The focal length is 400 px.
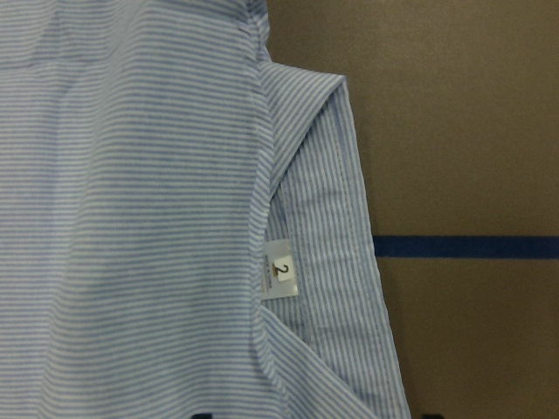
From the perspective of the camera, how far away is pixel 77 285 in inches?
5.88

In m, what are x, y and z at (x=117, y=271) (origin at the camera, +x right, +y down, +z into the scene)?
(-0.061, 0.024, 0.151)

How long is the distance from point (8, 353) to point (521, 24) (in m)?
0.28

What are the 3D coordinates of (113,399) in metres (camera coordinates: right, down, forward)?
(-0.063, 0.072, 0.152)

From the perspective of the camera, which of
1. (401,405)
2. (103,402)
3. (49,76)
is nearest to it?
(103,402)

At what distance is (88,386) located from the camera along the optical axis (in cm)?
15.0

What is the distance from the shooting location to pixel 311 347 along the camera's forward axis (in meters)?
0.18

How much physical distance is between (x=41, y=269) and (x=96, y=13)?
129 mm

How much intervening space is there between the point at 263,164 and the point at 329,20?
7.8 cm

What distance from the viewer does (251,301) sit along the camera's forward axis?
175 mm

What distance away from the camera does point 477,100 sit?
182 millimetres

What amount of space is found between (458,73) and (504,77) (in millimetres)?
20

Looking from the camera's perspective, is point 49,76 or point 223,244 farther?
point 49,76

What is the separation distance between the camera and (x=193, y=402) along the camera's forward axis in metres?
0.17

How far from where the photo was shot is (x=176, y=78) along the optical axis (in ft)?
0.52

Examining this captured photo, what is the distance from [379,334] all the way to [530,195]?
9.1 centimetres

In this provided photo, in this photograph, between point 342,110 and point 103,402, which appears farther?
point 342,110

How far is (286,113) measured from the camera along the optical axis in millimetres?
177

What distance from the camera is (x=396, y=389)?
6.84 inches

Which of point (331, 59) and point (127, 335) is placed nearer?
point (127, 335)

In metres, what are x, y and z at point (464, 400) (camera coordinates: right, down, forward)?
(0.079, 0.083, 0.173)

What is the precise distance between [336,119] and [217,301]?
9.8cm

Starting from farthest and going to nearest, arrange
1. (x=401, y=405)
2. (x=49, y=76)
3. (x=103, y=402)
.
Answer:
(x=49, y=76) → (x=401, y=405) → (x=103, y=402)
